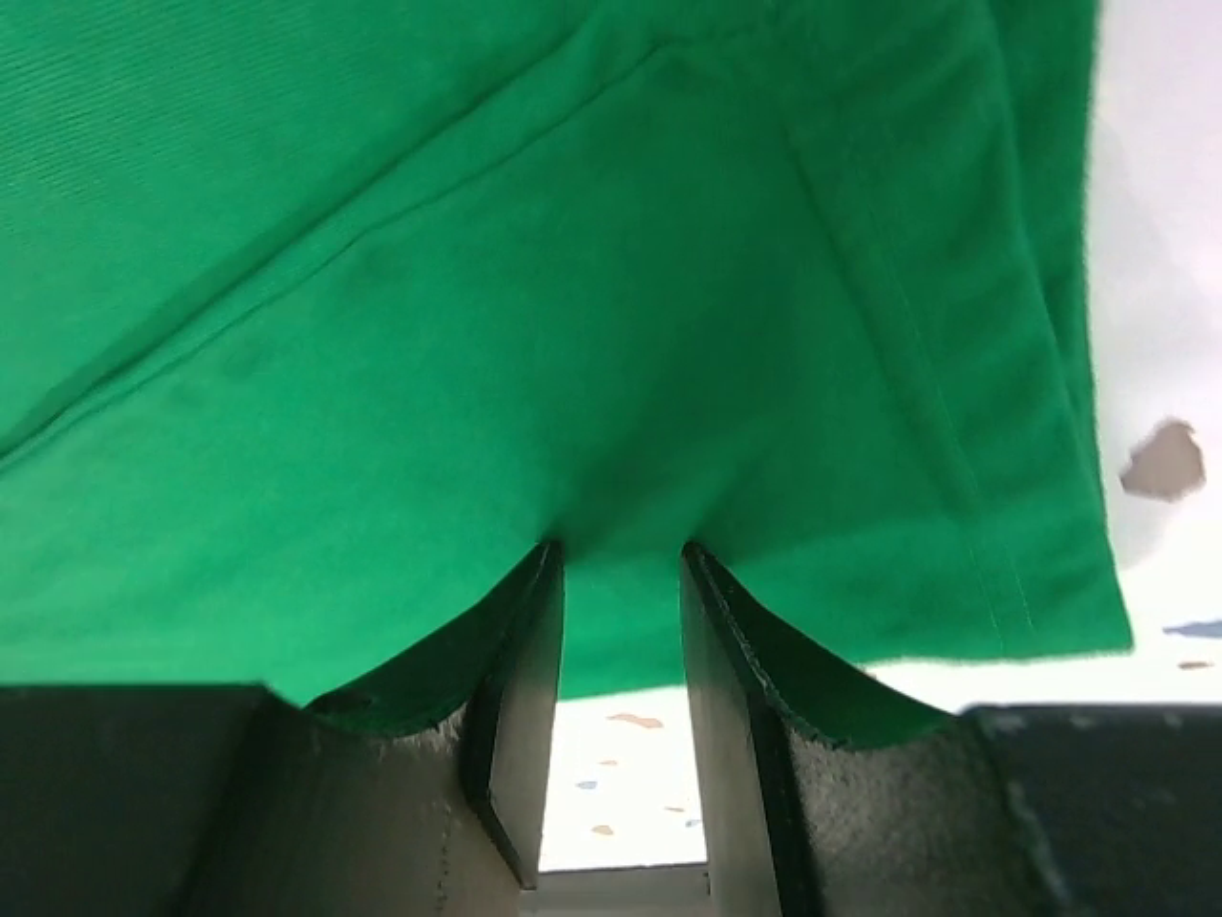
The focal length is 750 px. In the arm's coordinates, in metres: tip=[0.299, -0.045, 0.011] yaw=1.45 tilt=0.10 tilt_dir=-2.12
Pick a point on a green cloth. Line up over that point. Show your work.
Green cloth: at (392, 291)
Spot straight below the gripper: (621, 546)
Error right in the image ≈ -0.033 m
Error up in the image ≈ 0.061 m
Image right, in the arm's axes = (cos(yaw), sin(yaw)) = (cos(1.45), sin(1.45)) = (0.121, 0.993)
Image up, in the arm's axes = (-sin(yaw), cos(yaw)) = (-0.993, 0.121)
Move = error right × image right + error up × image up = -0.033 × (0.121, 0.993) + 0.061 × (-0.993, 0.121) = (-0.065, -0.025) m
New position = tip + move = (0.299, -0.045) + (-0.065, -0.025) = (0.234, -0.070) m
Distance to move = √((-0.065)² + (-0.025)²) = 0.070 m
Lined up before the move (within 0.02 m)? 0.070 ≥ 0.02, so no
